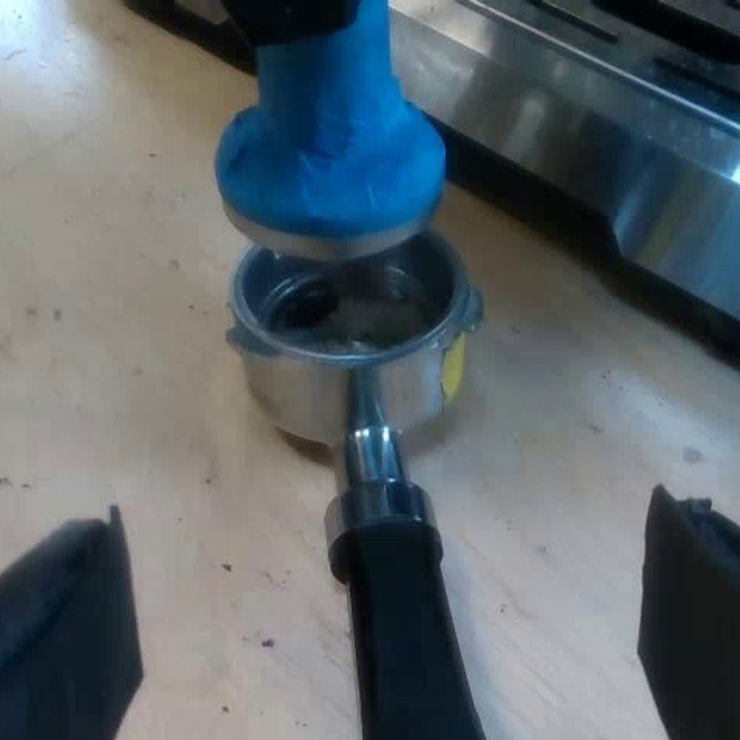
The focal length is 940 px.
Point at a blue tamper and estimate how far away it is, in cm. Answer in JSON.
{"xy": [329, 147], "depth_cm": 19.3}
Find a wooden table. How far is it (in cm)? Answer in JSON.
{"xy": [33, 309], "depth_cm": 27.3}
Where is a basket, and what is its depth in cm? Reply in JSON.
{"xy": [353, 332], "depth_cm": 25.4}
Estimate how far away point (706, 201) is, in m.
0.256
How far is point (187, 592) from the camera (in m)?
0.221
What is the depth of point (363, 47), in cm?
18.1
